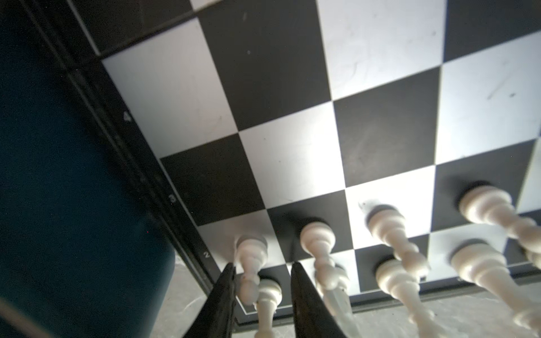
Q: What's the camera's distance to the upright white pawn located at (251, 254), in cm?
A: That's 9.0 centimeters.
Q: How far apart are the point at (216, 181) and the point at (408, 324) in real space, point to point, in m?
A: roughly 0.199 meters
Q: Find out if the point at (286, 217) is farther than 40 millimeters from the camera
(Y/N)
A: Y
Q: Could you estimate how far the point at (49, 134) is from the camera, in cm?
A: Its depth is about 6.3 centimeters.
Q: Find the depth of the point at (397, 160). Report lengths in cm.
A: I'd say 7.6 centimeters.
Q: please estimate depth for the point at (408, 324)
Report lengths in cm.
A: Its depth is about 15.8 centimeters.
